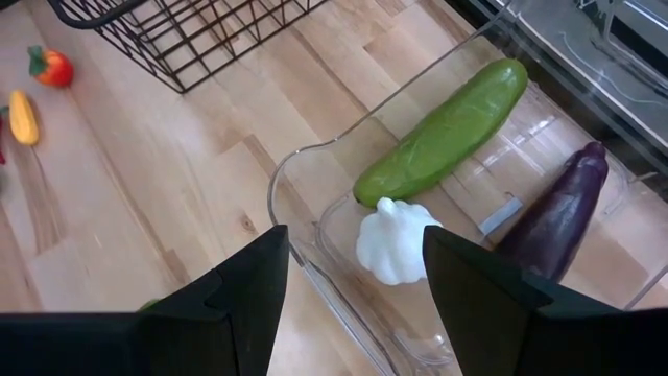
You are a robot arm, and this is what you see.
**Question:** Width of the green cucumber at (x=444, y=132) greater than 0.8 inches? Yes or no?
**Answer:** yes

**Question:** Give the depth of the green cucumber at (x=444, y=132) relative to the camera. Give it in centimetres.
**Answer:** 24.2 centimetres

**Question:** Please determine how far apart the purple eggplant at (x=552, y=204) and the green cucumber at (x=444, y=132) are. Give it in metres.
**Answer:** 0.089 metres

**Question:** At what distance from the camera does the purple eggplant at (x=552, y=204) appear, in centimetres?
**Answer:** 23.2 centimetres

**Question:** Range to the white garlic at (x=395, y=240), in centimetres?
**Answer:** 21.5 centimetres

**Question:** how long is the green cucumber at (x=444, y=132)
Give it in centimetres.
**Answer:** 15.8 centimetres

